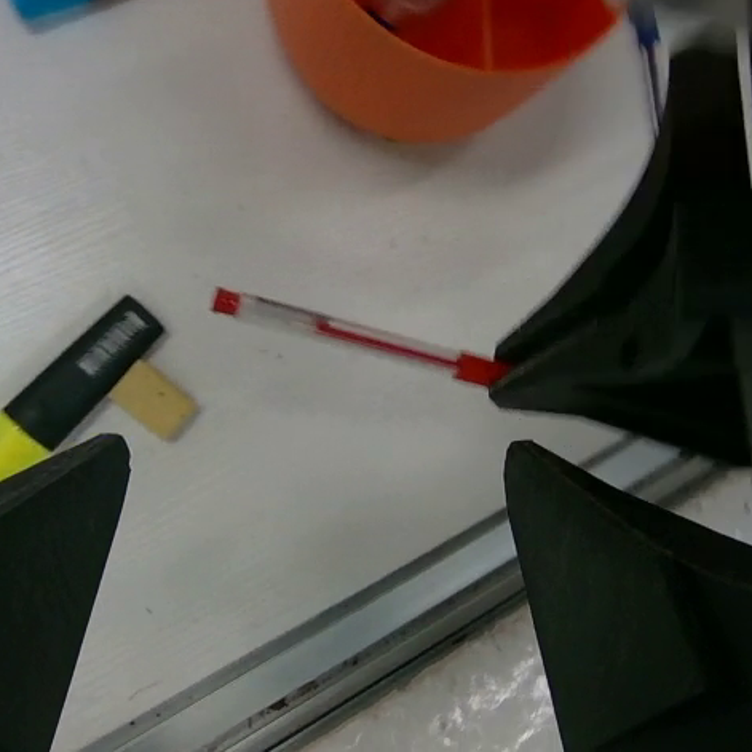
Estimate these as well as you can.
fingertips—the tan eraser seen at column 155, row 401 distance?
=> 0.146 meters
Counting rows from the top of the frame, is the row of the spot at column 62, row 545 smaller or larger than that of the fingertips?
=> larger
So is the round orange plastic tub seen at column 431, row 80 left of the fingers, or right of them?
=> right
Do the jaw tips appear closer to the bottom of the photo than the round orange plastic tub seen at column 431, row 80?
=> yes
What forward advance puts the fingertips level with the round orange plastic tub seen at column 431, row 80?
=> 0.154 meters
